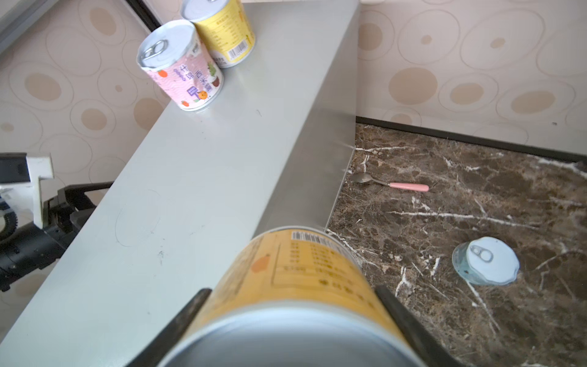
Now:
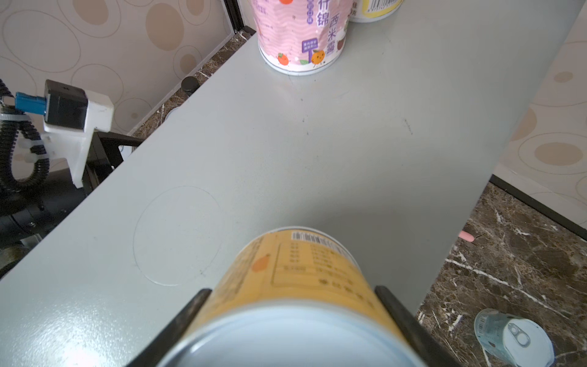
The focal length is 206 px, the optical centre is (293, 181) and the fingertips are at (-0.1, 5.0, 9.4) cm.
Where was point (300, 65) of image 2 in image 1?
[195, 103]
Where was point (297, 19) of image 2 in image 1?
[177, 81]
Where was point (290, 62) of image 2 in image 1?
[189, 103]
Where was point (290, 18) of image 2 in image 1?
[173, 82]
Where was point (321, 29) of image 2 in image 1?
[193, 81]
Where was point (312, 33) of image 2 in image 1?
[189, 84]
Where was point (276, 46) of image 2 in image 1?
[177, 98]
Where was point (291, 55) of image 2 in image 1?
[187, 99]
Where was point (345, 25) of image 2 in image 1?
[213, 73]
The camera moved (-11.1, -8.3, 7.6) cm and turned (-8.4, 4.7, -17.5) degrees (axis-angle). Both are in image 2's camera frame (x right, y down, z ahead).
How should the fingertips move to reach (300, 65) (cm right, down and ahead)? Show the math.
Same point in image 1: (195, 103)
Lens distortion: small
Corrected for the turn = (195, 103) rotated by (8.4, -4.7, 17.5) degrees = (201, 30)
Parallax in x = 201 - 300 = -99 px
Pixels from centre = 201 - 293 = -92 px
Depth = (focal length * move right - pixels from centre * move ahead) / parallax = (206 * (-11.1) - (-92) * 7.6) / (-99) = (-2286.6 - (-699.2)) / (-99) = -1587.4 / (-99) = 16.0 cm
Right of the camera ≈ 0.6 cm
Down from the camera ≈ -8.4 cm
Offset = (right, down, depth) - fingertips = (0.6, -8.4, 16.0) - (-0.1, 5.0, 9.4) = (0.7, -13.4, 6.6) cm
Between the fingers? no
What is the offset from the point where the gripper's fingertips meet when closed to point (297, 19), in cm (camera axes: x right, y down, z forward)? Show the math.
Same point in image 1: (177, 81)
Lens distortion: small
Corrected for the turn = (177, 81) rotated by (8.4, -4.7, 17.5) degrees = (187, -5)
Parallax in x = 187 - 297 = -110 px
Pixels from centre = 187 - 293 = -106 px
Depth = (focal length * move right - pixels from centre * move ahead) / parallax = (206 * (-11.1) - (-106) * 7.6) / (-110) = (-2286.6 - (-805.6)) / (-110) = -1481 / (-110) = 13.5 cm
Right of the camera ≈ 0.3 cm
Down from the camera ≈ -10.0 cm
Offset = (right, down, depth) - fingertips = (0.3, -10.0, 13.5) - (-0.1, 5.0, 9.4) = (0.4, -15.0, 4.1) cm
Between the fingers? no
